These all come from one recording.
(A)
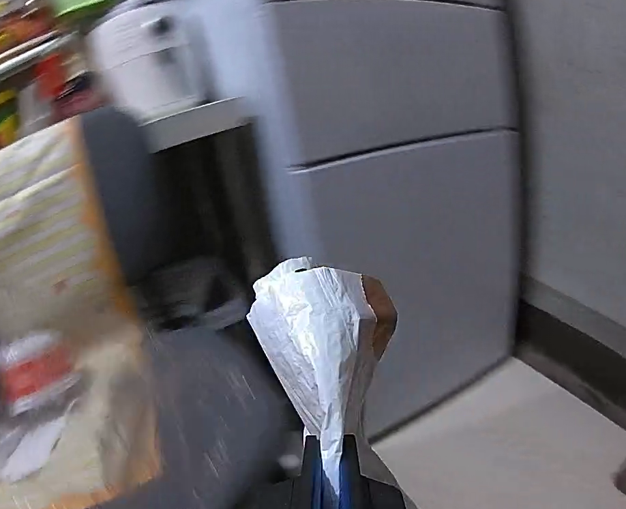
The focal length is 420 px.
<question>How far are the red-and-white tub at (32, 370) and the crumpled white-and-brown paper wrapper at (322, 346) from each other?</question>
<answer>It comes to 44.9 cm.</answer>
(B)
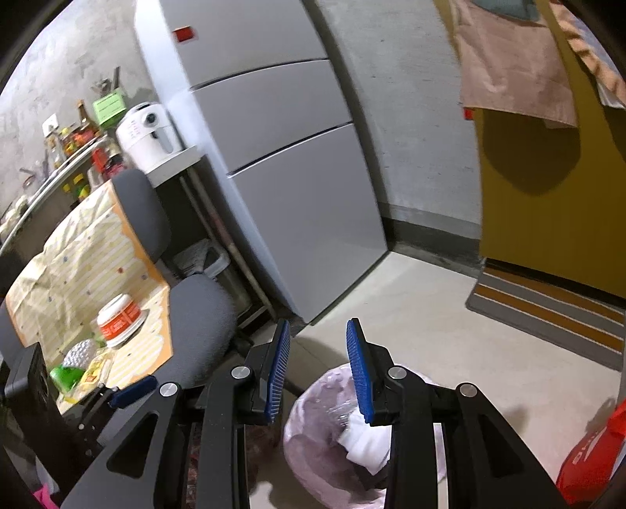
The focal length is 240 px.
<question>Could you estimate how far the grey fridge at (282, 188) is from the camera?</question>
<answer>Its depth is about 67.2 cm.</answer>
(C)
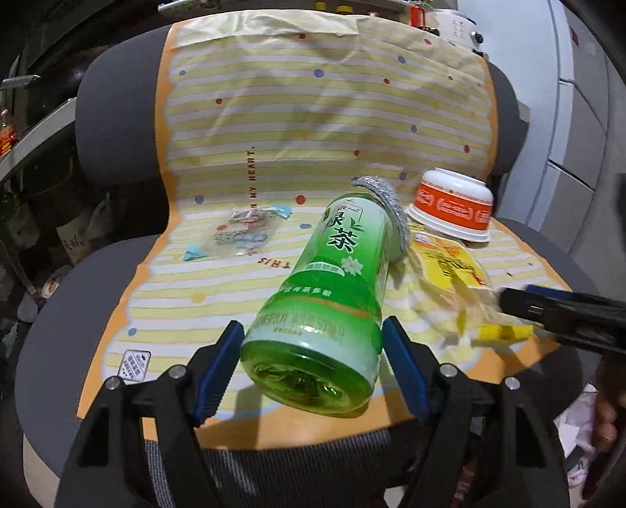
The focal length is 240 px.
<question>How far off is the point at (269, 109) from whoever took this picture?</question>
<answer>About 27.0 cm.</answer>
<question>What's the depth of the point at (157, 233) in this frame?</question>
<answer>It's 33.3 cm away.</answer>
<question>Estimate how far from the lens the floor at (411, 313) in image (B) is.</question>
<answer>Around 79.0 cm.</answer>
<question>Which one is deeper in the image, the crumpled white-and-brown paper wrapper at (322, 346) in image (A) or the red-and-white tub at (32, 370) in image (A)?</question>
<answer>The red-and-white tub, by depth.</answer>
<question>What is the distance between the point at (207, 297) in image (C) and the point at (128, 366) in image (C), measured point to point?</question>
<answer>My estimate is 9.5 cm.</answer>
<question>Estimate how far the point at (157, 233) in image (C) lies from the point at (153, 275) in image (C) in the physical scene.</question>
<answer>The distance is about 14.8 cm.</answer>
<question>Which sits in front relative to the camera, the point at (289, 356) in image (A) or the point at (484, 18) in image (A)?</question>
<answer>Going with the point at (289, 356) in image (A).</answer>
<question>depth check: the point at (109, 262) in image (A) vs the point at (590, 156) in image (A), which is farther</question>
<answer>The farther one is the point at (590, 156) in image (A).</answer>
